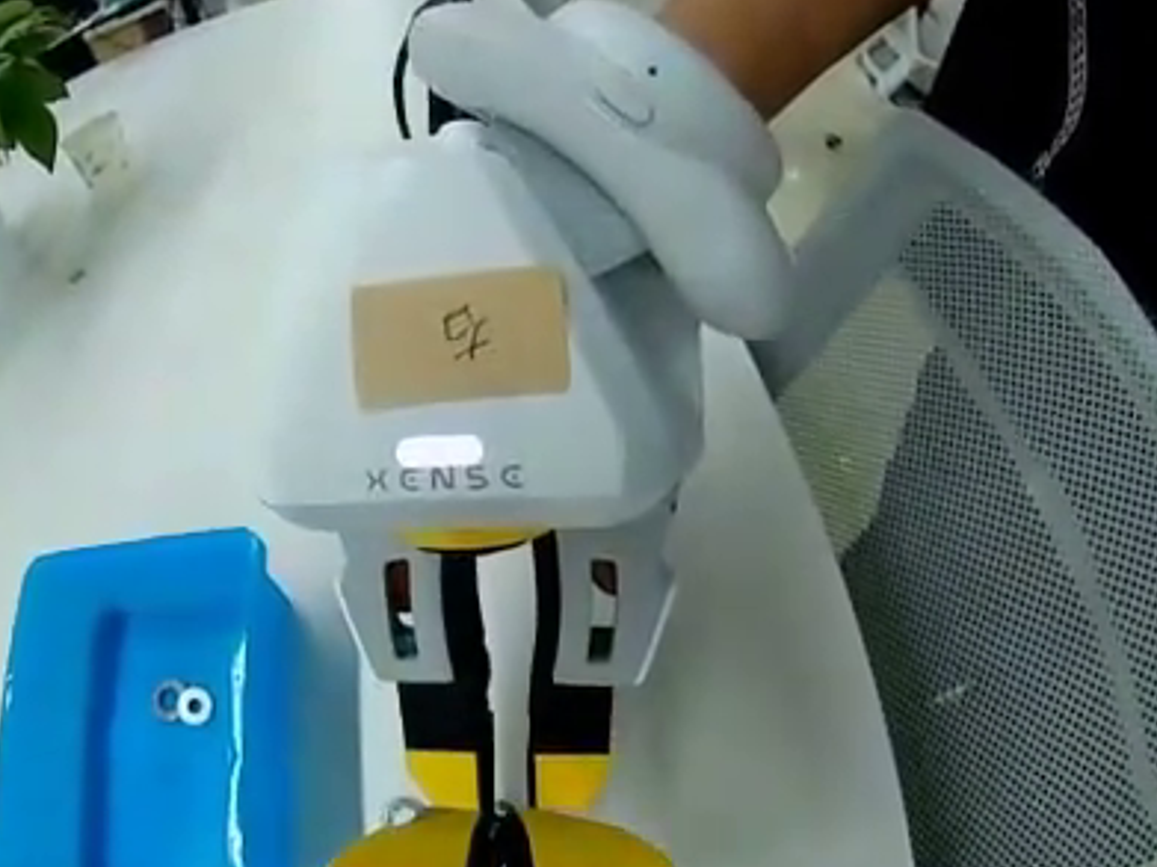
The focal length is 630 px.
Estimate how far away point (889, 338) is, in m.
0.26
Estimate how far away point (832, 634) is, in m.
0.23
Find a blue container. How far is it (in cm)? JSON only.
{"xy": [143, 865], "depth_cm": 20.1}
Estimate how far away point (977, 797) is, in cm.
21.1
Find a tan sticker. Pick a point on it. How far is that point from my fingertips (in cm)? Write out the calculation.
Where the fingertips would meet: pixel (512, 821), depth ≈ 11.6 cm
Tan sticker: pixel (445, 335), depth ≈ 6.9 cm
Ahead = object depth - fingertip depth = 6.9 - 11.6 = -4.7 cm
Right of the fingertips ≈ -0.9 cm
Down from the fingertips ≈ -8.1 cm
Total distance = sqrt(ahead^2 + right^2 + down^2) = sqrt((-4.7)^2 + (-0.9)^2 + (-8.1)^2) = 9.4 cm
